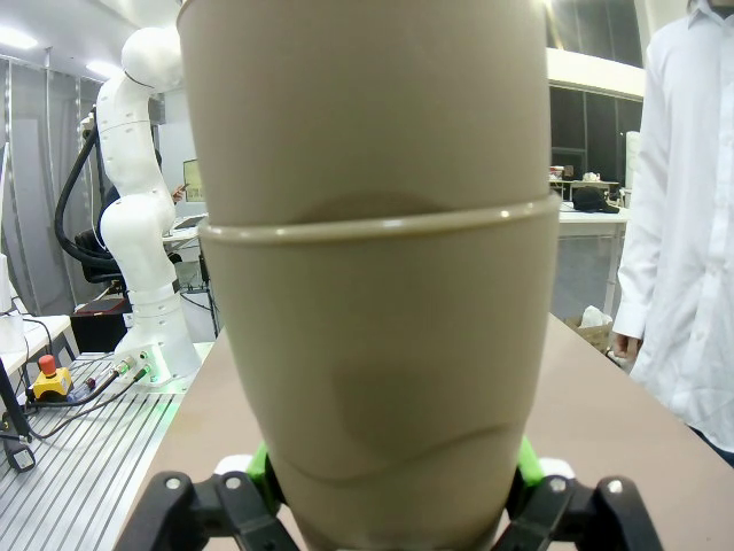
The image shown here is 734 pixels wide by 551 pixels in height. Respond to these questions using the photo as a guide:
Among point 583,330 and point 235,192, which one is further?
point 583,330

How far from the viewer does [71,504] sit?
44.7 cm

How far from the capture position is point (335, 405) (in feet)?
0.23

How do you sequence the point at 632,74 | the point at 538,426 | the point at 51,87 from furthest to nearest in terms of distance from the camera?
the point at 632,74
the point at 51,87
the point at 538,426

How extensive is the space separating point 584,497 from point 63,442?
0.83m

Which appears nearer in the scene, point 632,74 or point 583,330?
point 583,330

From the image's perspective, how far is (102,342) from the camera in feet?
6.42

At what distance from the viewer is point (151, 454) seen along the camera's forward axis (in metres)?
0.59

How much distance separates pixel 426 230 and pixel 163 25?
4240mm

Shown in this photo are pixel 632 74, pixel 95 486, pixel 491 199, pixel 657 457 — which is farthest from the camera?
pixel 632 74

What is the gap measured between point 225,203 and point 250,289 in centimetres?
1.5

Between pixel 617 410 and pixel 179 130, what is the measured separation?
18.823ft

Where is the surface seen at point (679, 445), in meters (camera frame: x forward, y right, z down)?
(0.326, 0.335, 0.169)

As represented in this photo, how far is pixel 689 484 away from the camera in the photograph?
0.892 ft

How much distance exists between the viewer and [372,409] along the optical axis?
0.231 ft

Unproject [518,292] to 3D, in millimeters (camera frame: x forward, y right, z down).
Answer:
(67, 26, 1)

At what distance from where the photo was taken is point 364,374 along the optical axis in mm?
68

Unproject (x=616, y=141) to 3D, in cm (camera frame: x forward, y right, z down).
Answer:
(562.4, 412.3, -242.0)

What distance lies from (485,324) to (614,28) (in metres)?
6.99

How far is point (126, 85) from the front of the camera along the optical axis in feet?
2.03

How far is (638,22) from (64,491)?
7583 mm

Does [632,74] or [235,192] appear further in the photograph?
[632,74]

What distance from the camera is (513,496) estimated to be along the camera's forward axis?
9.9 centimetres
